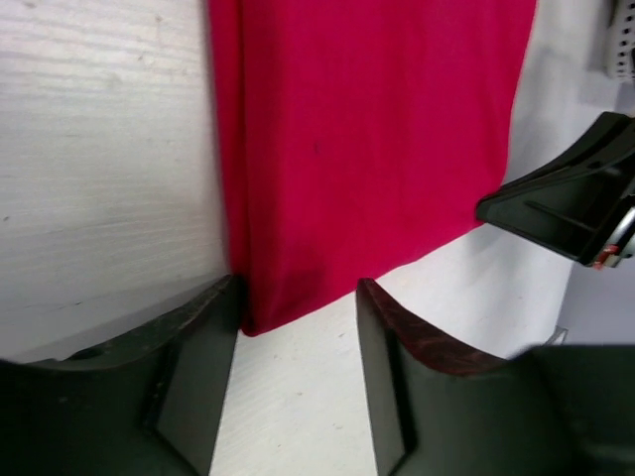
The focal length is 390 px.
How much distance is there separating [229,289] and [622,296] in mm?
722

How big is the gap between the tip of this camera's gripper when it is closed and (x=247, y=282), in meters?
0.019

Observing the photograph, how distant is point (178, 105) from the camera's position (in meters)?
0.120

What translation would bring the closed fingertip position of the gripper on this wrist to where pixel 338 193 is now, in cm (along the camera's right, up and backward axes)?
(1.8, 3.7, -1.7)

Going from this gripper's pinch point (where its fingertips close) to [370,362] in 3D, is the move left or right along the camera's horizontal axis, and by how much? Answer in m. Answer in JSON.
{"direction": "right", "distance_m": 0.022}

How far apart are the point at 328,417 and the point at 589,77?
443mm

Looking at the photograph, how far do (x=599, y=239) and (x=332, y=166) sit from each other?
215mm

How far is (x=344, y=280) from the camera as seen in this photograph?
0.183 m

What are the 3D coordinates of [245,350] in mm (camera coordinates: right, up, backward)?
(-28, -47, -168)

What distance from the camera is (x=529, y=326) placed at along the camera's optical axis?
51.5 cm

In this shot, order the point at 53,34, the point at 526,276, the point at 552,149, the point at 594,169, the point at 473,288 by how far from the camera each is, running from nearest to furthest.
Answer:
the point at 53,34 → the point at 594,169 → the point at 473,288 → the point at 552,149 → the point at 526,276

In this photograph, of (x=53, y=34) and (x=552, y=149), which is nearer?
(x=53, y=34)

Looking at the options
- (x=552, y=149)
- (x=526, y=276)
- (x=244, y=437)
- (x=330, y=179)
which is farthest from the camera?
(x=526, y=276)

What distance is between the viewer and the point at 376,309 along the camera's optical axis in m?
0.107

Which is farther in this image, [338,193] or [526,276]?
[526,276]

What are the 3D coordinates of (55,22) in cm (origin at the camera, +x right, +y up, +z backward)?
(-6.2, 5.4, -9.4)

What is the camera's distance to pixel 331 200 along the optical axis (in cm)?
16.4

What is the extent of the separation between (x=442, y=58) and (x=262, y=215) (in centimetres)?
13.3

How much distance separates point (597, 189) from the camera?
0.264m

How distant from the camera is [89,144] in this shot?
10.6cm

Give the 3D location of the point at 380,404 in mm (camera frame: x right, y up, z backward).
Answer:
(17, -39, -94)

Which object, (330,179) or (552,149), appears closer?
(330,179)

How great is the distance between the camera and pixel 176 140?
0.403ft

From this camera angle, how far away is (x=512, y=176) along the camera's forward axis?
0.330m

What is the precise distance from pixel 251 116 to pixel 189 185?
0.102 ft

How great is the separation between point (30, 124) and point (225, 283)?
7.1cm

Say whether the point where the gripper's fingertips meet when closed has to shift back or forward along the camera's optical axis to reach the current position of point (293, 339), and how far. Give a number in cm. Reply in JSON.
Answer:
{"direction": "forward", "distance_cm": 3.8}
